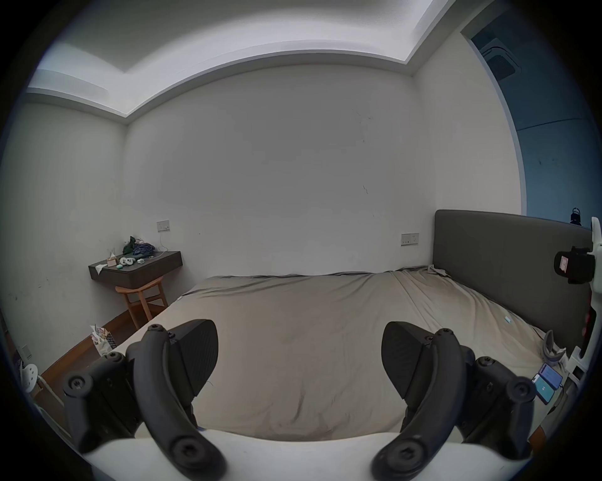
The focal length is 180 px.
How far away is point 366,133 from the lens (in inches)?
46.10

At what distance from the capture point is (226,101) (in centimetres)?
115.8

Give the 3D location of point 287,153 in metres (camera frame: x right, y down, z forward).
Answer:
(-0.103, -0.658, 1.232)

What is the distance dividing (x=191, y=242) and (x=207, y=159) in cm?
73.2

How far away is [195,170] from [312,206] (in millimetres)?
1042

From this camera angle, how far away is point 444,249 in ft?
3.678

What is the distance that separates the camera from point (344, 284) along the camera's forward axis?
46.57 inches

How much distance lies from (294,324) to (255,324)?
188 mm

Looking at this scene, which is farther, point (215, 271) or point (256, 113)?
point (215, 271)

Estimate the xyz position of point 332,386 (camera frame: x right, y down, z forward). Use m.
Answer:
(0.095, 0.445, 0.422)

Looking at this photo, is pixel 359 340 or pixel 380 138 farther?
pixel 380 138

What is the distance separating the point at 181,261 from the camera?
1407 millimetres

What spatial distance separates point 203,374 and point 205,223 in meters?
1.496

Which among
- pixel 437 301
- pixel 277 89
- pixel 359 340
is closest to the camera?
pixel 359 340

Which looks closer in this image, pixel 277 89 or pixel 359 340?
pixel 359 340

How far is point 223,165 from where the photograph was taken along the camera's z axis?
1.262 meters

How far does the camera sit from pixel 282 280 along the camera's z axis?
1.318 m

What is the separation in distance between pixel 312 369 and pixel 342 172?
123.0 centimetres

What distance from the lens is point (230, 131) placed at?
1.212 metres

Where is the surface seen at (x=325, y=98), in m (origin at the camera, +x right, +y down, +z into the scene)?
(0.195, -1.151, 1.131)

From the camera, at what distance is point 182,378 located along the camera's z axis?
53mm

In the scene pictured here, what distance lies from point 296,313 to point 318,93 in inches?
63.46

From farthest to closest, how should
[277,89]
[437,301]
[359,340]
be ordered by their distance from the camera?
[277,89]
[437,301]
[359,340]
